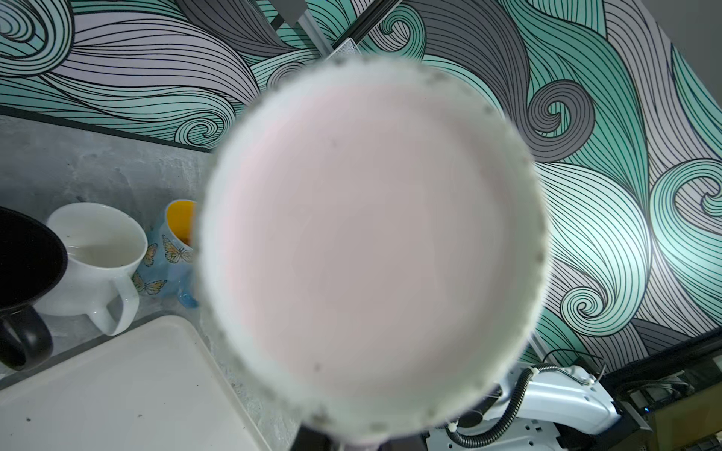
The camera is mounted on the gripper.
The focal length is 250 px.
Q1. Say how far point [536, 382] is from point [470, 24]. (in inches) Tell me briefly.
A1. Best guess: 27.9 in.

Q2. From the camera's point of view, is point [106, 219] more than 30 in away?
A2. nope

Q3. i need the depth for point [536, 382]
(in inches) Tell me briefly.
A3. Approximately 12.1 in.

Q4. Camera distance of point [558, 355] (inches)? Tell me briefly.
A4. Somewhere near 25.6 in.

